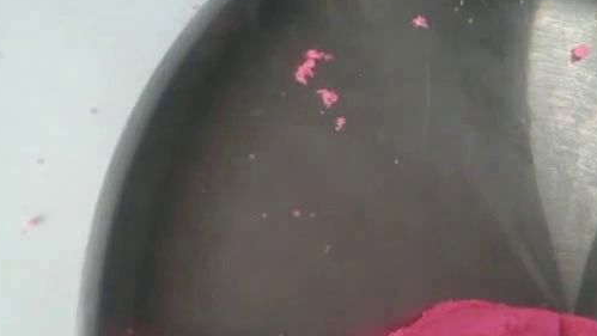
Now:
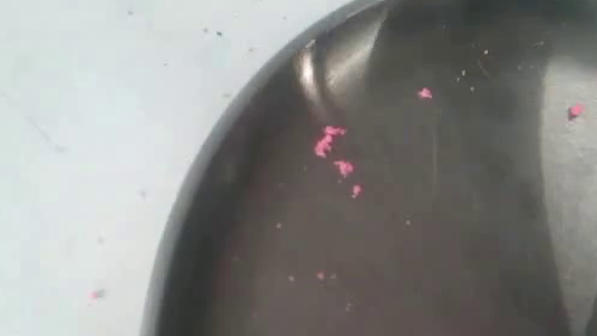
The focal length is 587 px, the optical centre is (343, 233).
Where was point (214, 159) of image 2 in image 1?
[179, 74]
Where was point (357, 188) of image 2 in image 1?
[341, 120]
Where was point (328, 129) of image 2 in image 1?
[311, 53]
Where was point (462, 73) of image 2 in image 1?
[460, 2]
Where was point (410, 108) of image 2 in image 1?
[404, 36]
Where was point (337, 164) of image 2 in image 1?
[320, 92]
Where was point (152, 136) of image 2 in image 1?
[108, 48]
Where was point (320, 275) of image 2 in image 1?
[296, 212]
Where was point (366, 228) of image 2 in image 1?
[350, 166]
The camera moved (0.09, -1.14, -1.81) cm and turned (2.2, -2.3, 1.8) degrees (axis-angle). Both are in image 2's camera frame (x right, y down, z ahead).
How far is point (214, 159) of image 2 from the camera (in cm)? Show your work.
Match in image 1: (179, 74)
Lens distortion: small
Without the rotation = (179, 74) rotated by (-2.2, 2.3, -1.8) degrees = (201, 104)
Disparity in y = 104 - 159 = -55 px
Pixels from centre = 104 - 233 = -129 px
Depth = (focal length × move down - pixels from centre × move ahead) / disparity = (587 × (-1.14) - (-129) × (-1.81)) / (-55) = (-669.18 - 233.49) / (-55) = -902.67 / (-55) = 16.4 cm
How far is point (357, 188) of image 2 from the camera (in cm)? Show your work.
Match in image 1: (341, 120)
Lens distortion: small
Without the rotation = (341, 120) rotated by (-2.2, 2.3, -1.8) degrees = (361, 143)
Disparity in y = 143 - 188 = -45 px
Pixels from centre = 143 - 233 = -90 px
Depth = (focal length × move down - pixels from centre × move ahead) / disparity = (587 × (-1.14) - (-90) × (-1.81)) / (-45) = (-669.18 - 162.9) / (-45) = -832.08 / (-45) = 18.5 cm
